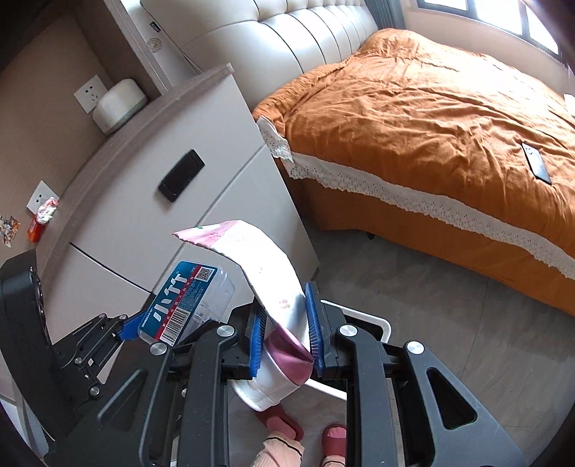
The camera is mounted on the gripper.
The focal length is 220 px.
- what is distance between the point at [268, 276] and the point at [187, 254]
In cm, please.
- ~27.0 centimeters.
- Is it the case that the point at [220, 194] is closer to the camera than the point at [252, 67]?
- Yes.
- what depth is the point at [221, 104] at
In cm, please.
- ~28.0 centimeters.
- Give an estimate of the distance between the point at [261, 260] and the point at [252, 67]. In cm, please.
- ~64.8 centimeters.
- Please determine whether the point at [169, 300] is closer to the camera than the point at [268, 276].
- No.
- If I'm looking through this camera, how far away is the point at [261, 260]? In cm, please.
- ~10.2 centimeters.
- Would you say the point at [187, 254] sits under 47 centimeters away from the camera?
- Yes.
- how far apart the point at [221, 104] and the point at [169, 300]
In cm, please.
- ~28.1 centimeters.
